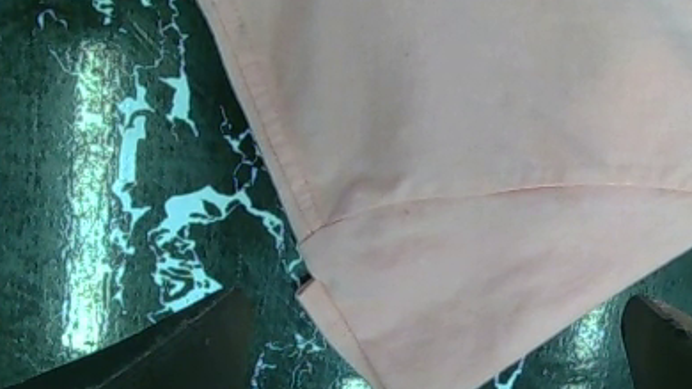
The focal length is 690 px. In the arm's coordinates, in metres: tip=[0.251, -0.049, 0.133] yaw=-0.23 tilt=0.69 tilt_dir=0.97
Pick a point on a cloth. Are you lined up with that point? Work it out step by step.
Cloth: at (538, 32)
Spot straight below the gripper: (346, 201)
Error right in the picture ≈ 0.075 m
Error up in the picture ≈ 0.064 m
Picture right, in the arm's axes = (cos(yaw), sin(yaw)) = (cos(-0.23), sin(-0.23)) = (0.974, -0.228)
Picture up, in the arm's axes = (-sin(yaw), cos(yaw)) = (0.228, 0.974)
Move = error right · picture right + error up · picture up = 0.075 · (0.974, -0.228) + 0.064 · (0.228, 0.974) = (0.088, 0.045) m
Target = tip + move = (0.251, -0.049) + (0.088, 0.045) = (0.339, -0.004) m
Distance to move = √(0.088² + 0.045²) = 0.099 m
Lined up (within 0.02 m)? 0.099 ≥ 0.02, so no
